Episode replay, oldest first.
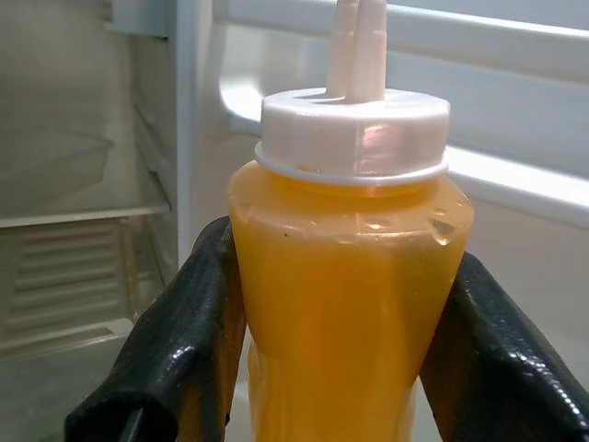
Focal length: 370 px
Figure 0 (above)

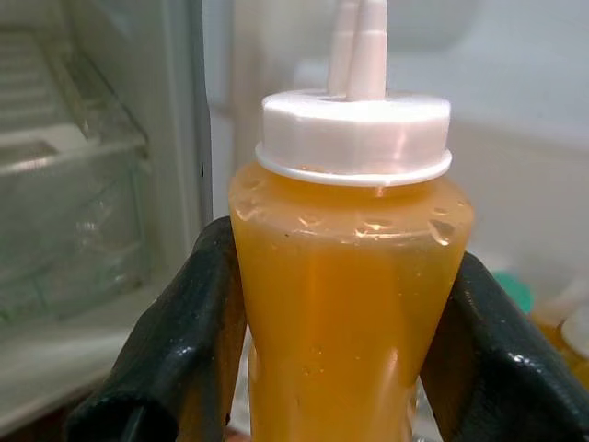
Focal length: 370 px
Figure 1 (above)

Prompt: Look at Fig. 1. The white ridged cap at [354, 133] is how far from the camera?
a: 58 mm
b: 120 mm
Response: a

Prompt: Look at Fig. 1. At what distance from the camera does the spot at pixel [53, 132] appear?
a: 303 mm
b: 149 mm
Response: a

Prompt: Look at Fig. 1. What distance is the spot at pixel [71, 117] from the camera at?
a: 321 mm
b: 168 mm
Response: a

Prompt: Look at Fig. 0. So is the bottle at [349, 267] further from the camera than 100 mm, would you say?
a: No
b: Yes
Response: a

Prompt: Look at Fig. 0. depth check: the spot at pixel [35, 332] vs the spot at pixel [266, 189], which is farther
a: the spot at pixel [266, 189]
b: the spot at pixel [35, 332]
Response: b

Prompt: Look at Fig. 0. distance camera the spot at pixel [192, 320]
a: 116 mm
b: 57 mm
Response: b

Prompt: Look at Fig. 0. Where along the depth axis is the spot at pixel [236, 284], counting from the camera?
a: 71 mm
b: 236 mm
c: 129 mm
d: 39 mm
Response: a

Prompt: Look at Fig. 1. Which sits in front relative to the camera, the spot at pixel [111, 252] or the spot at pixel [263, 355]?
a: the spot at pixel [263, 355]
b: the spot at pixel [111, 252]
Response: a

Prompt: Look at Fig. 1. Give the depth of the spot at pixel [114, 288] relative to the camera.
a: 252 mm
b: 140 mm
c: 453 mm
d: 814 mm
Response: c

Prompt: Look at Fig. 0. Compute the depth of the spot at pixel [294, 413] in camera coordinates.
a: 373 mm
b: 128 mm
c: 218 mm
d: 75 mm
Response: d

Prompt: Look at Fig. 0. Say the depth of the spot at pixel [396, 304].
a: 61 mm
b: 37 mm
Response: a

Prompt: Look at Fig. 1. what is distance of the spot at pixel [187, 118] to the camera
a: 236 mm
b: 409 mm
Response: a

